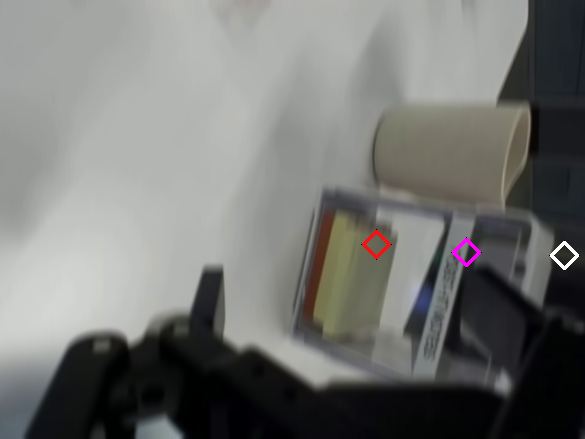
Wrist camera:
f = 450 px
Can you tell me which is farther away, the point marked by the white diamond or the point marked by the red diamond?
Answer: the point marked by the white diamond
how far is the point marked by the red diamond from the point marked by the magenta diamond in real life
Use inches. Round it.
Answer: ~3 inches
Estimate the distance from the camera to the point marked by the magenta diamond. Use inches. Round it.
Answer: ~10 inches
